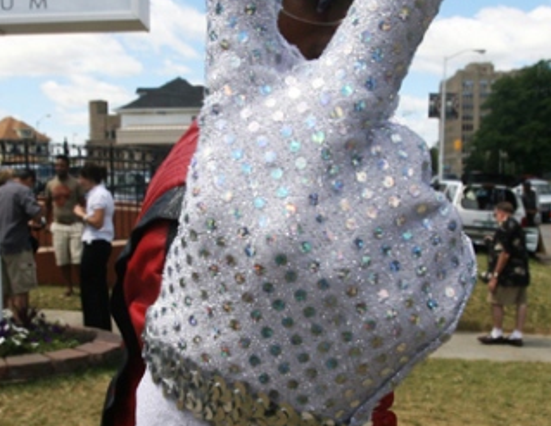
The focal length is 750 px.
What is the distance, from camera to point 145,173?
534 inches

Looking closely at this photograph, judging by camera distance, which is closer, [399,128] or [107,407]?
[399,128]

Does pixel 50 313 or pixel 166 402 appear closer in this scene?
pixel 166 402

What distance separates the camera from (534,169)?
7045 cm

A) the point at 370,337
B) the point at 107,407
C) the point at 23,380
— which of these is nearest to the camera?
the point at 370,337

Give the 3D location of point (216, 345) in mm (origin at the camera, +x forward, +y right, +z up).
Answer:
(647, -51, -115)

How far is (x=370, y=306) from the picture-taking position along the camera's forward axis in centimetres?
63

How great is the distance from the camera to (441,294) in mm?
654

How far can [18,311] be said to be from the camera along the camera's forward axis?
764 centimetres

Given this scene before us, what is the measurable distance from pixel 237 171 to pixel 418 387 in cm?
614

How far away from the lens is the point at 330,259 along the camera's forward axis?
62 cm

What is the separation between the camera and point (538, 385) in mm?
6697

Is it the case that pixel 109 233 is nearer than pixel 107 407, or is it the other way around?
pixel 107 407

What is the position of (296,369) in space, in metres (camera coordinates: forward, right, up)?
(0.64, 0.02, -0.13)

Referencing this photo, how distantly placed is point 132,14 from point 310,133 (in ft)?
19.9

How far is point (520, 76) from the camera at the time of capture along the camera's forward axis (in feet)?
237

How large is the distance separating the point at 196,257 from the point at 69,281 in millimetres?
9877

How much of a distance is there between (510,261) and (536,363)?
1.35m

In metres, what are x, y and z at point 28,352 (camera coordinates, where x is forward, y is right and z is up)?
(6.40, -2.11, -1.20)

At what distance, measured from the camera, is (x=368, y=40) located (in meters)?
0.66

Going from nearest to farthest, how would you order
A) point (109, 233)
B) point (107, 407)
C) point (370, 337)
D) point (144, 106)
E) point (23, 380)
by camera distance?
1. point (370, 337)
2. point (107, 407)
3. point (23, 380)
4. point (109, 233)
5. point (144, 106)

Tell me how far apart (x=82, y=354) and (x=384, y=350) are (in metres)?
5.97

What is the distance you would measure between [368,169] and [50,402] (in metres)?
5.35
